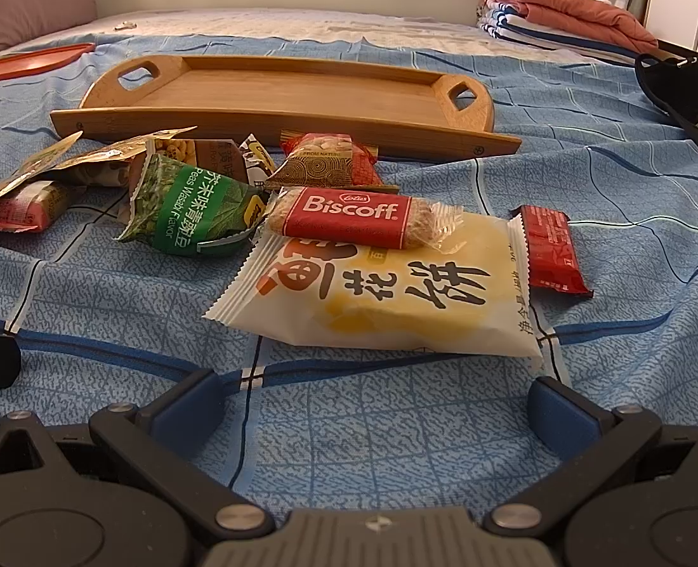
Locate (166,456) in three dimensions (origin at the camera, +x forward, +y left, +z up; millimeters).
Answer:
(74, 32, -30)

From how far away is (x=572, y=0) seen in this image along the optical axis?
1.150 meters

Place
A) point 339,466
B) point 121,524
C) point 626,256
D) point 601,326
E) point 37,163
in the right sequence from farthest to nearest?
point 37,163, point 626,256, point 601,326, point 339,466, point 121,524

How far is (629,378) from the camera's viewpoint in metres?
0.145

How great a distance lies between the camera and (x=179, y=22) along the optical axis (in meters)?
1.142

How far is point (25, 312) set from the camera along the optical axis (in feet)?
0.537

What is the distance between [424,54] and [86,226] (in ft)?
1.972

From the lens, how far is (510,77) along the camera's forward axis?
655 mm

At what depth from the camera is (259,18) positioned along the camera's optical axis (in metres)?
1.236

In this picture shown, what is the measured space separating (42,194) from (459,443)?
23.6cm

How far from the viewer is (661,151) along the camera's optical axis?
40.4 cm

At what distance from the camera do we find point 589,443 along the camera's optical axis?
0.295 feet

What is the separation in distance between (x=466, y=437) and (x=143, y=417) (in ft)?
0.308

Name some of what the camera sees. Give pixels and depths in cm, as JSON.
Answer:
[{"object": "green pea bag", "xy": [190, 209], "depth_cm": 20.0}, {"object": "small red packet", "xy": [551, 250], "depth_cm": 20.6}, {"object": "empty wooden tray", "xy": [291, 95], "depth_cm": 43.5}, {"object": "red Biscoff packet", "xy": [351, 219], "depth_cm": 18.5}, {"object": "white-and-yellow cake packet", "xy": [386, 288], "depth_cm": 15.9}]

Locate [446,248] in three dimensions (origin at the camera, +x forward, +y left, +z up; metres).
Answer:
(0.179, -0.037, 0.013)

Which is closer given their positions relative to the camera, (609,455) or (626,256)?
(609,455)

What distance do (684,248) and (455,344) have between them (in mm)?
209

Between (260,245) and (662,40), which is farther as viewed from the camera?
(662,40)
